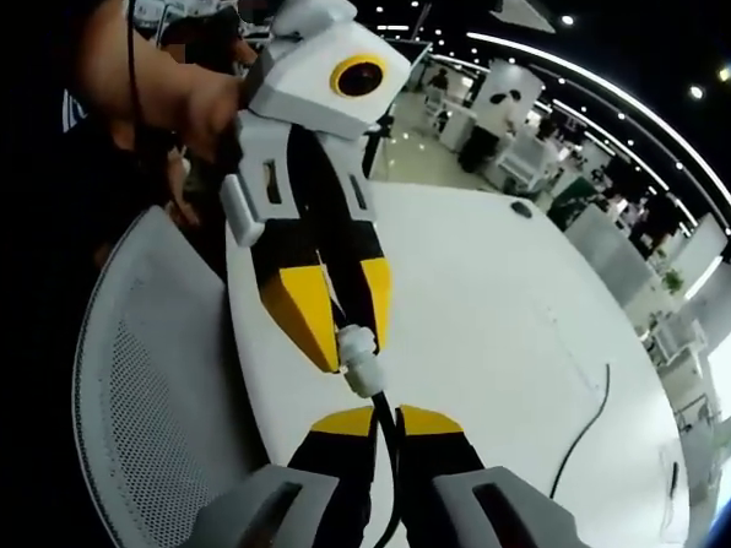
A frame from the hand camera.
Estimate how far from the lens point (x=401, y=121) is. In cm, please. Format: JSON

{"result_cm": 407.1}

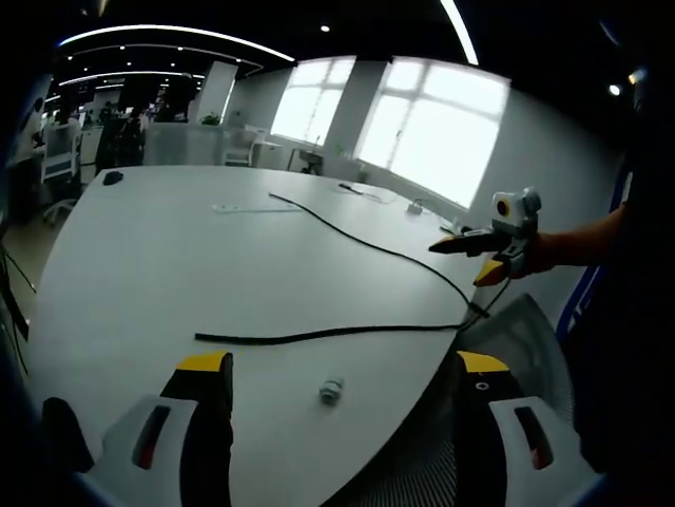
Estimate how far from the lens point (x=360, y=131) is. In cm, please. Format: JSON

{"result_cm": 294.1}

